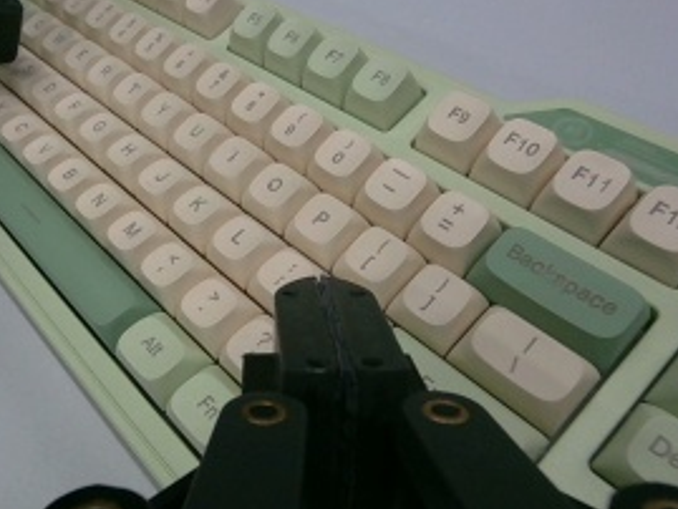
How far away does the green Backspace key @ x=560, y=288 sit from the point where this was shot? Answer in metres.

0.122 metres.

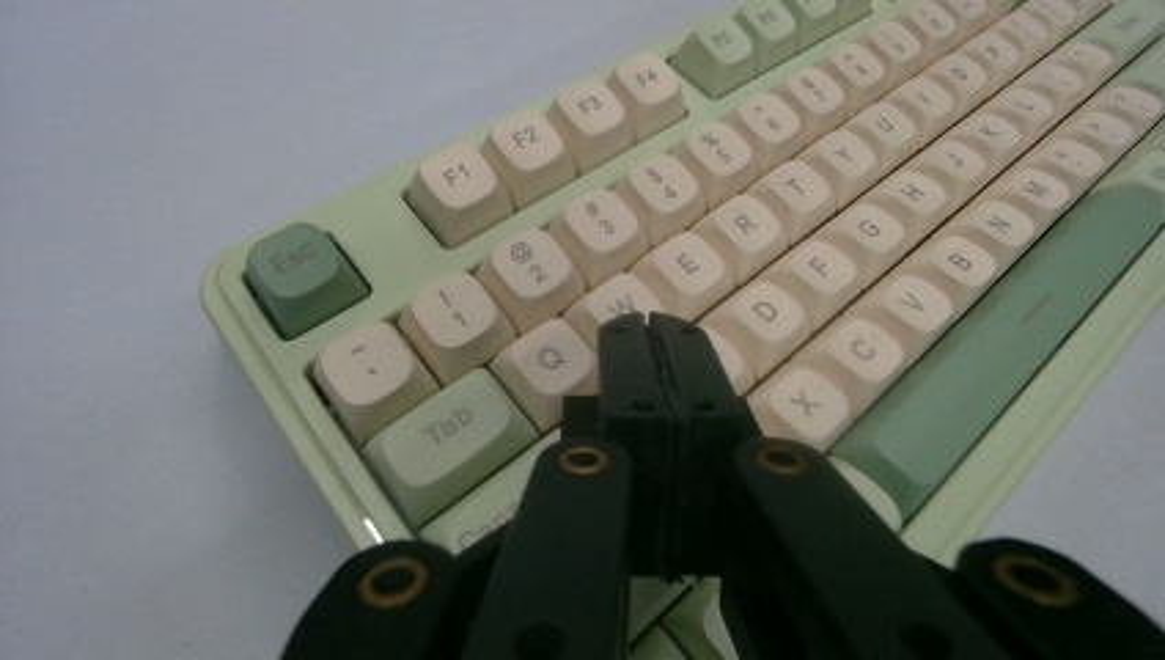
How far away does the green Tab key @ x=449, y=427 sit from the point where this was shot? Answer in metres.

0.107 metres.

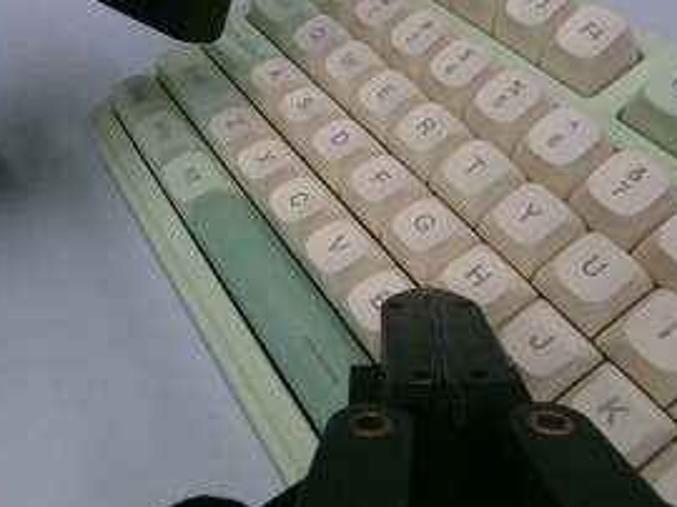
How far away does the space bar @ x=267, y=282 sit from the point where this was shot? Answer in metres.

0.131 metres.

